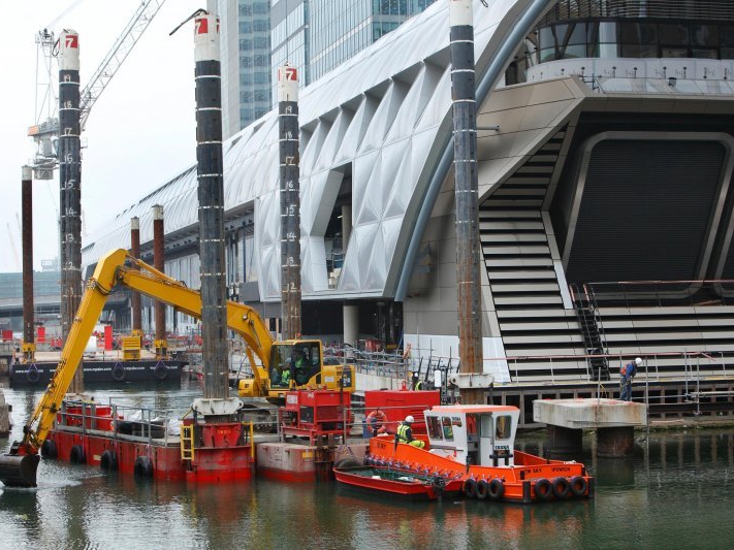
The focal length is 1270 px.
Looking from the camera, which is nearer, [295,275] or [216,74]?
[216,74]

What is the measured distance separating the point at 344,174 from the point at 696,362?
82.1 feet

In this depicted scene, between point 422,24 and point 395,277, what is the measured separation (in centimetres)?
1397

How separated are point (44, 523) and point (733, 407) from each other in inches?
1048

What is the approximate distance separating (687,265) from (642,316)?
476 centimetres

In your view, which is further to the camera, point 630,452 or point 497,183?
point 497,183

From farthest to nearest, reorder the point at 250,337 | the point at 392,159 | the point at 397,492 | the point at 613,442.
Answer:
the point at 392,159
the point at 250,337
the point at 613,442
the point at 397,492

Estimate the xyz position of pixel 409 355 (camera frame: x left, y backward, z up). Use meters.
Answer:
(-1.93, -57.93, -3.67)

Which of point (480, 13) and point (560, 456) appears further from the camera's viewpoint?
point (480, 13)

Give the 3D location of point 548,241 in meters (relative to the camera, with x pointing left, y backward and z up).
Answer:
(-7.95, -55.62, 1.45)

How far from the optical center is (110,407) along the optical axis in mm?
42689

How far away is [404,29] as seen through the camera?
2693 inches

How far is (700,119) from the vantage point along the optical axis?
53.4 metres

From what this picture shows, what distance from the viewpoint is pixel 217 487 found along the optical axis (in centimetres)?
3627

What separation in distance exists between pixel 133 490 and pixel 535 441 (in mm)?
14876

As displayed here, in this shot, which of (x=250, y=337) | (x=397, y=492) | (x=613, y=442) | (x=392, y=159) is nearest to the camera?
(x=397, y=492)

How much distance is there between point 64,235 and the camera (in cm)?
5221

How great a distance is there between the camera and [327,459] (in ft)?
122

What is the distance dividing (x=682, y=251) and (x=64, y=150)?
27705 millimetres

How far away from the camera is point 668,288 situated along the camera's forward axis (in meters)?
58.4

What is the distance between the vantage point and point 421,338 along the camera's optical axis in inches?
2356

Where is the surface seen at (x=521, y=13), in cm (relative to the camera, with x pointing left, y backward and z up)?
(-602, -4944, 1016)

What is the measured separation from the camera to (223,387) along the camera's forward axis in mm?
38018
